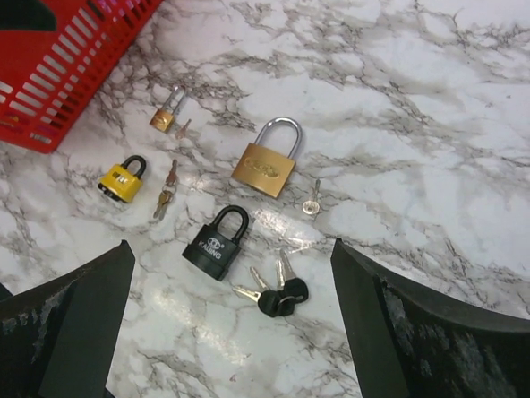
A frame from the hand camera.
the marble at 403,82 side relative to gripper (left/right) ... right
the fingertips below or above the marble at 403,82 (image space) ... below
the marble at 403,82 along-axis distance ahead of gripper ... 12 in
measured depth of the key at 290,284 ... 15 in
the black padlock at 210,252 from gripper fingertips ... 10 in
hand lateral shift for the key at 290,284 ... 2 in to the right
